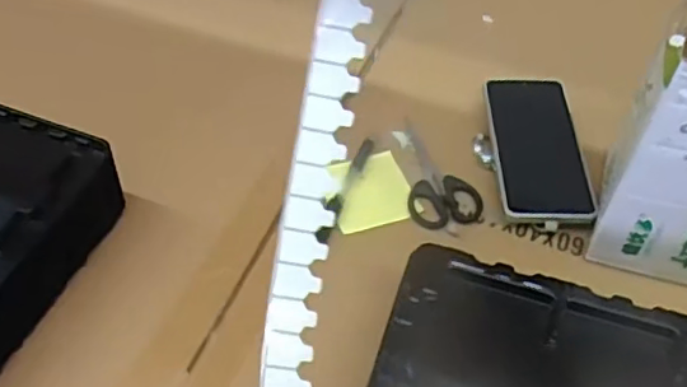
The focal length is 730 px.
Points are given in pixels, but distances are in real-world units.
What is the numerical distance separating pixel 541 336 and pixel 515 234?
144 millimetres

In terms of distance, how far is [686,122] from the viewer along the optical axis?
0.478 m

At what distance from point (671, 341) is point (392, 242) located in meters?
0.225

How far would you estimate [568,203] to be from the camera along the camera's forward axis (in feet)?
2.044

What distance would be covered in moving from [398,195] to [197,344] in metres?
0.213

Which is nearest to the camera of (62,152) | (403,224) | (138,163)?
(62,152)

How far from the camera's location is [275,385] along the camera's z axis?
0.411m

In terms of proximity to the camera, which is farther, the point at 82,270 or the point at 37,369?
the point at 82,270

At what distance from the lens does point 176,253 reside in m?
0.595

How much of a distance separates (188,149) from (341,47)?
48.5 cm

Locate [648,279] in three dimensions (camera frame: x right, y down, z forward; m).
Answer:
(0.247, 0.070, 0.592)

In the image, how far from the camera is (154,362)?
0.539 meters

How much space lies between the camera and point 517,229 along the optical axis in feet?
2.044

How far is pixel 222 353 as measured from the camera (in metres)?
0.543

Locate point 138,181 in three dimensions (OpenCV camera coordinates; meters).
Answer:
(-0.238, -0.014, 0.848)

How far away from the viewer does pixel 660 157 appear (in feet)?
1.650

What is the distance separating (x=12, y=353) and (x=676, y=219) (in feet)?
1.626

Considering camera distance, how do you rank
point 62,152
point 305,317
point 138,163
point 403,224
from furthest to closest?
1. point 138,163
2. point 403,224
3. point 62,152
4. point 305,317

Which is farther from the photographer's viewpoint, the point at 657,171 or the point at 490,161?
the point at 490,161

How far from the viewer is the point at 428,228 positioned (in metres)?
0.621

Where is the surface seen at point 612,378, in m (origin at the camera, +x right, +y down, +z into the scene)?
(0.173, 0.119, 0.470)

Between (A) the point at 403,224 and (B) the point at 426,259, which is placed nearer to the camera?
(B) the point at 426,259
